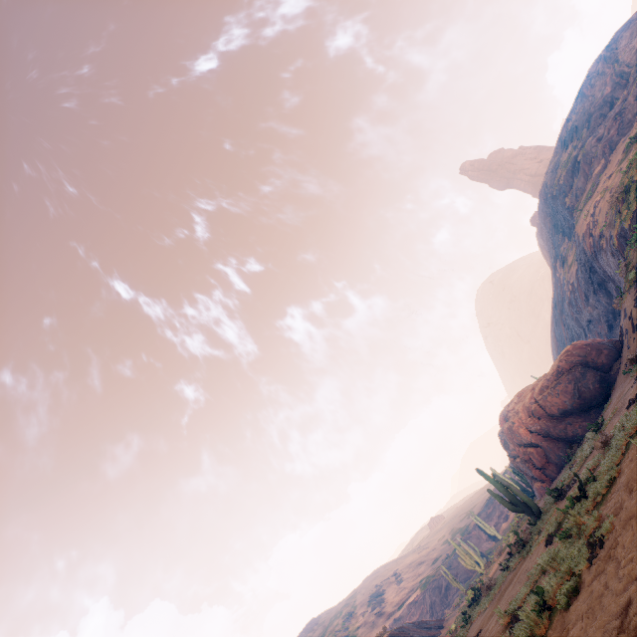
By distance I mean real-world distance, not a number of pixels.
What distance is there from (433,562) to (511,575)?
58921 millimetres

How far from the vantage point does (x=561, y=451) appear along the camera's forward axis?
20250 mm

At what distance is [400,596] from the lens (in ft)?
181

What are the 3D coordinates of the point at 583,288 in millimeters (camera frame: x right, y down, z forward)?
(31881, -3649, 38281)

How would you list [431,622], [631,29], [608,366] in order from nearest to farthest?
[608,366], [431,622], [631,29]

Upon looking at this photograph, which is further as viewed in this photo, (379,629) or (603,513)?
(379,629)

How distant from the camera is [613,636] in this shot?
10.7 ft

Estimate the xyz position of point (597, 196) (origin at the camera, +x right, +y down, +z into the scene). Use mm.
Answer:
(29529, -12896, 33688)

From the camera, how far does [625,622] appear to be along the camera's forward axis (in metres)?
3.20

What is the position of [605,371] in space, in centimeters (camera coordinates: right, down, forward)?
(1759, 326, 1952)

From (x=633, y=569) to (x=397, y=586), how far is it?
73664 millimetres

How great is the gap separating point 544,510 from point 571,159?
2227 inches

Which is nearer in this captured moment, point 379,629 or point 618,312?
point 618,312

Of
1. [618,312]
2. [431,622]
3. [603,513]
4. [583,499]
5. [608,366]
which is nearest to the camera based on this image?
[603,513]

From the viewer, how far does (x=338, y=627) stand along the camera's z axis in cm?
5891

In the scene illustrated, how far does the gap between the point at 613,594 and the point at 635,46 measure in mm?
65841

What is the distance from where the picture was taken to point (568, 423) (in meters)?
20.1

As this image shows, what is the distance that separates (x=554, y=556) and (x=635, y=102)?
53.9 m

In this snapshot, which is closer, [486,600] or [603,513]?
[603,513]

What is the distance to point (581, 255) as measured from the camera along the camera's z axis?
36031 mm

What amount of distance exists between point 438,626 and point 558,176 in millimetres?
66311

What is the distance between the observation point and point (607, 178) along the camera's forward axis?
34.3 m

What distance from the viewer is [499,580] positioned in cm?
1331
